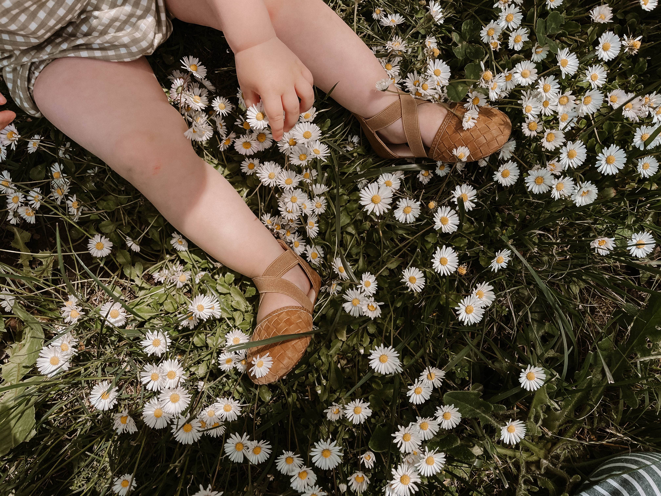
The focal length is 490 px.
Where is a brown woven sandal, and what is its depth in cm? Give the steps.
Pixel: (446, 133)
Edges: (360, 124), (508, 135)
Apparent size = sqrt((508 - 360)**2 + (135 - 124)**2) = 148 px
True size ~ 12.3 cm
Distance = focal length * true size / apparent size = 490 * 12.3 / 148 = 40.7 cm
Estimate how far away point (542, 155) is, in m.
0.407
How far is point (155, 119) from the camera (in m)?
0.369
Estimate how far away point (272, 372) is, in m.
0.382
